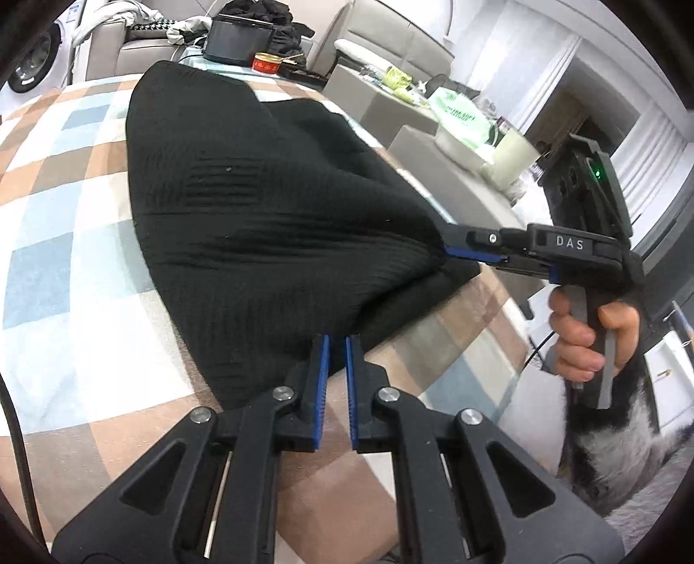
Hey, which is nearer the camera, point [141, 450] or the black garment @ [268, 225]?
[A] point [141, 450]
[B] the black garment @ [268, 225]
[A]

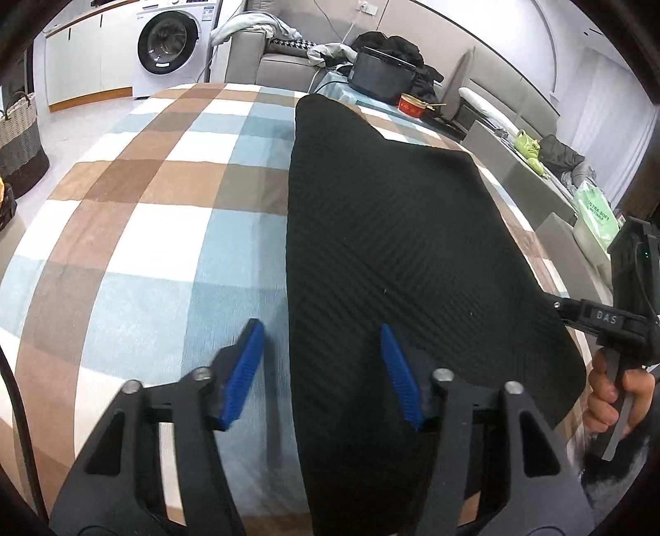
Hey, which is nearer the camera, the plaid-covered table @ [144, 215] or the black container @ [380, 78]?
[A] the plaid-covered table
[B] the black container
[A]

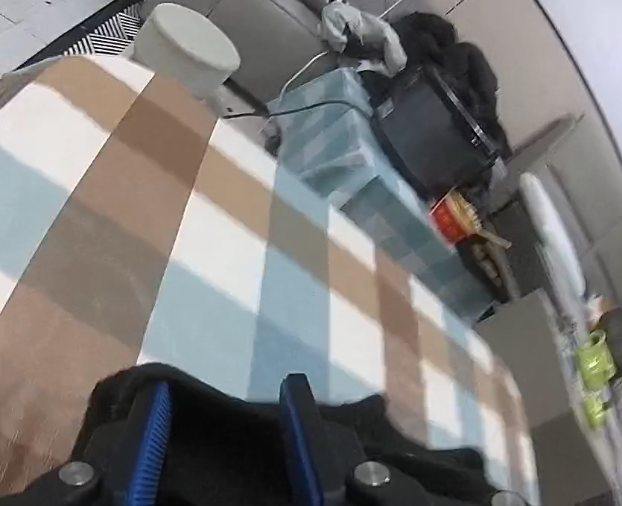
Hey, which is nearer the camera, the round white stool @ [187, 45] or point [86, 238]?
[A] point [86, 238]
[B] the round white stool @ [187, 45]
[A]

